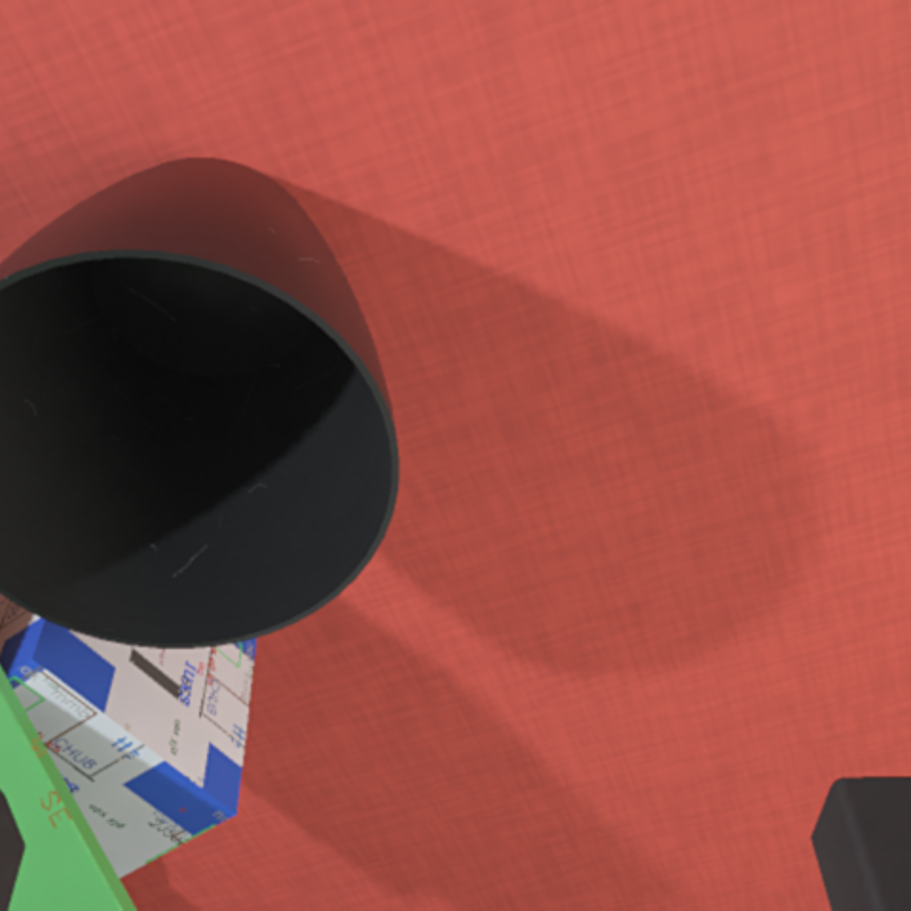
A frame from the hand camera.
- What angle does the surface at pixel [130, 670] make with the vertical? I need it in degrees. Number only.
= 0
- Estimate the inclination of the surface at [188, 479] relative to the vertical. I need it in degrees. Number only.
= 12
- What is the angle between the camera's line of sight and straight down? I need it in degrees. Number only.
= 35
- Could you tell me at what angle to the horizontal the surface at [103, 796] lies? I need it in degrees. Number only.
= 0
